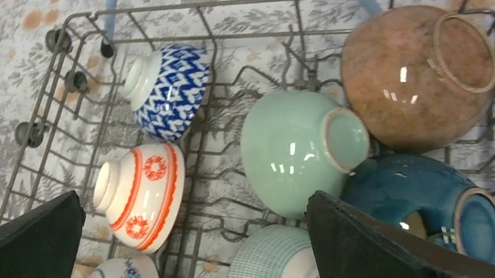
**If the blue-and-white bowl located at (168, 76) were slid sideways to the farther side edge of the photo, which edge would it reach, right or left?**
right

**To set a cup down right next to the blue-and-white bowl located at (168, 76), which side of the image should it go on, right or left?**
left

